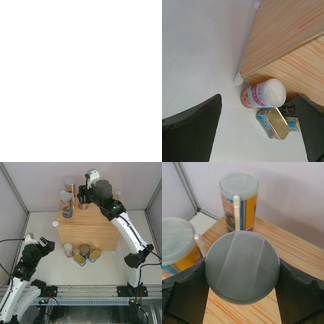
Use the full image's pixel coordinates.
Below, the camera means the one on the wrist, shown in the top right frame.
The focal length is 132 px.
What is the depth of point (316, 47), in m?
0.19
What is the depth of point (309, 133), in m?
0.11
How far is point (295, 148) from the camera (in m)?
0.45
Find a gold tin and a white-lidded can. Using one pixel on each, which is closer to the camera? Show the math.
Gold tin: pixel (275, 123), depth ≈ 36.8 cm
White-lidded can: pixel (264, 98), depth ≈ 28.4 cm
Compare the depths: 28.4 < 36.8
Answer: white-lidded can
